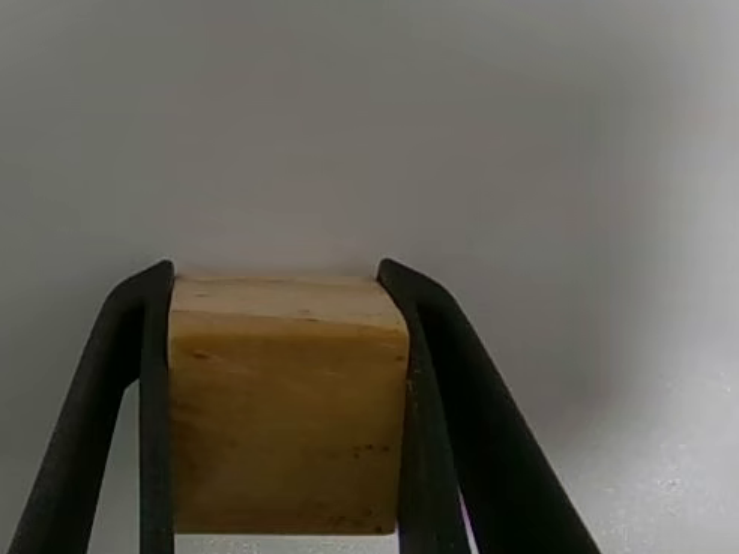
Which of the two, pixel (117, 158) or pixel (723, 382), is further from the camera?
Pixel (723, 382)
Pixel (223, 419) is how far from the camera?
About 0.102 m
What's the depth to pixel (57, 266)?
About 0.123 m
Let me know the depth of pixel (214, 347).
About 0.100 m
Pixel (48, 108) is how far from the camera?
About 0.119 m
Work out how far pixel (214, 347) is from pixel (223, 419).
About 0.008 m
